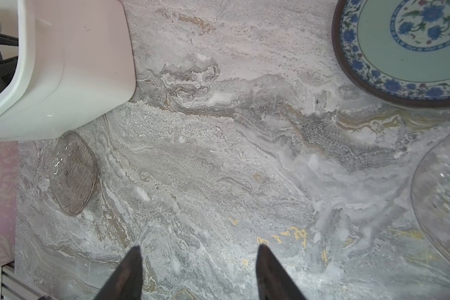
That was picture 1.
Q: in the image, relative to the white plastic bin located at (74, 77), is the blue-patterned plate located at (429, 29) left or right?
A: right
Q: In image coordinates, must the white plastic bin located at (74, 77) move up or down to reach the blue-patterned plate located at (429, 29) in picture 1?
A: up
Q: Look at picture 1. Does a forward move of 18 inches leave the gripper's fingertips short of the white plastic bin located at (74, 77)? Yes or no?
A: no
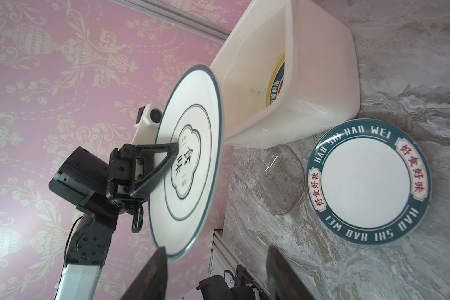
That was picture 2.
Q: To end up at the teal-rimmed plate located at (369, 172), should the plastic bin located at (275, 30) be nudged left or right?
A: right
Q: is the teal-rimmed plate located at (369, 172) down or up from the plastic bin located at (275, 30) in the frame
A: down
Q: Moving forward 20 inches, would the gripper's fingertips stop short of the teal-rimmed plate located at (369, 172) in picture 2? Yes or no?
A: no
